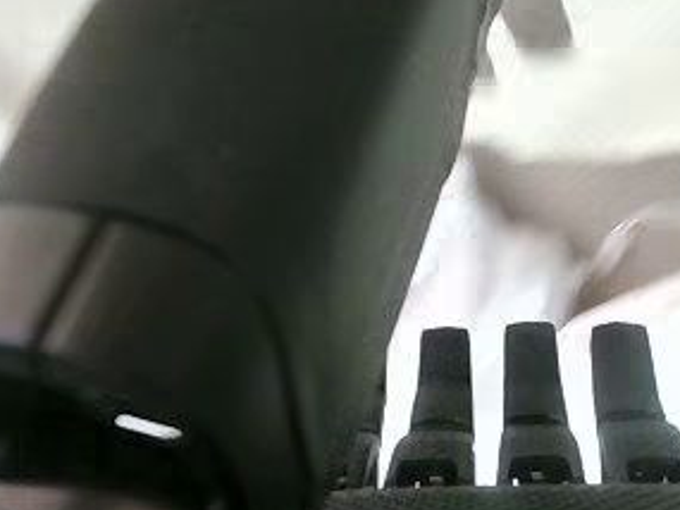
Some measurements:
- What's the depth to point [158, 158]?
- Point [158, 158] sits about 58 millimeters away.
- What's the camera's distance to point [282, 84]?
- Somewhere near 63 millimeters.
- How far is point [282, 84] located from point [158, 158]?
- Close to 12 millimeters.
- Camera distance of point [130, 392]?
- I'd estimate 52 millimeters.
